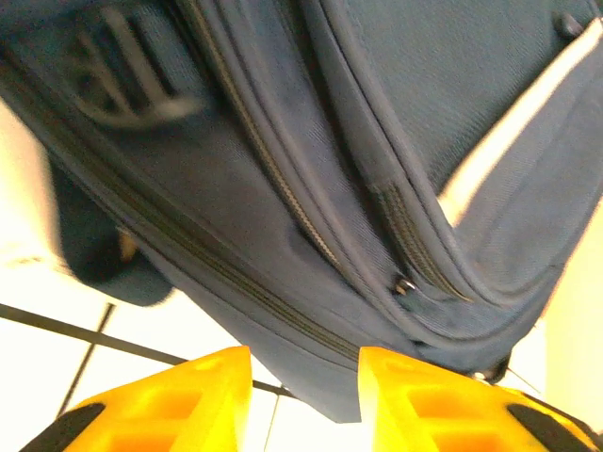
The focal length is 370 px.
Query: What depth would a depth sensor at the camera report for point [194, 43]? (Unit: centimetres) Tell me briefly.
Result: Around 10.1cm.
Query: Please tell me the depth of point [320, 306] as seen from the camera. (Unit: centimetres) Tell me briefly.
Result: Estimated at 12.5cm.
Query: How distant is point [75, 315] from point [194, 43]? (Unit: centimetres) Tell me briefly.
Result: Estimated: 10.0cm.
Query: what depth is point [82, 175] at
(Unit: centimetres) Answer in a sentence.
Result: That's 10.3cm.
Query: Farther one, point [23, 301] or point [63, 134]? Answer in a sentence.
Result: Point [23, 301] is farther.
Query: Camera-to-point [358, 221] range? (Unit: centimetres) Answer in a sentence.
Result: I'd say 12.6cm.
